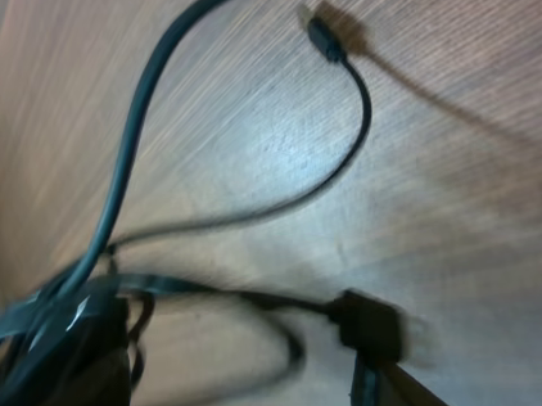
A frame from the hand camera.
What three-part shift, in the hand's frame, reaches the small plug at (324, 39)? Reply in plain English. Travel 3.5cm right, 6.6cm up and 14.1cm forward.
